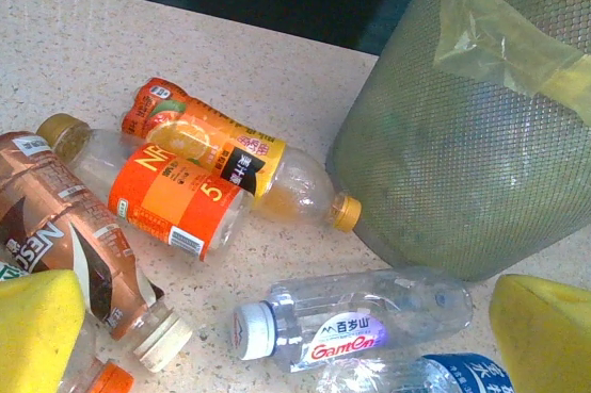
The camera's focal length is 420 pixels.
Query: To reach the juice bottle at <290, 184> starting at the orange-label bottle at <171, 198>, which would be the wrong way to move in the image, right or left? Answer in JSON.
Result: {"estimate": "left"}
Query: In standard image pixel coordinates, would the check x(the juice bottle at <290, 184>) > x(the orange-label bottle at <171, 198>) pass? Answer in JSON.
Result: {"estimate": "yes"}
